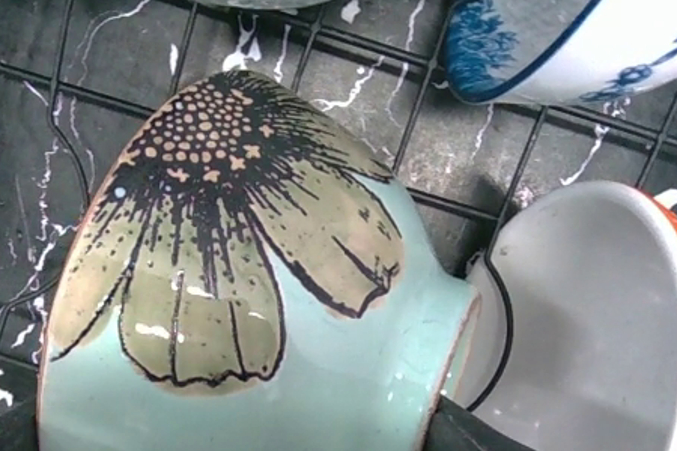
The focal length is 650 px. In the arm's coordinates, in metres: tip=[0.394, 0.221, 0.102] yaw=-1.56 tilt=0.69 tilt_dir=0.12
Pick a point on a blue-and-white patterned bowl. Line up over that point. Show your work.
Blue-and-white patterned bowl: at (598, 26)
Spot straight below the gripper: (238, 399)
Error right in the image ≈ 0.066 m
Error up in the image ≈ 0.074 m
Image right, in the arm's axes = (cos(yaw), sin(yaw)) = (cos(-1.56), sin(-1.56)) = (0.011, -1.000)
Image up, in the arm's axes = (-sin(yaw), cos(yaw)) = (1.000, 0.011)
Move = error right · image right + error up · image up = 0.066 · (0.011, -1.000) + 0.074 · (1.000, 0.011) = (0.075, -0.065) m
New position = tip + move = (0.394, 0.221) + (0.075, -0.065) = (0.469, 0.156) m
Distance to move = √(0.075² + (-0.065)²) = 0.099 m
Lined up before the move (within 0.02 m)? 0.099 ≥ 0.02, so no
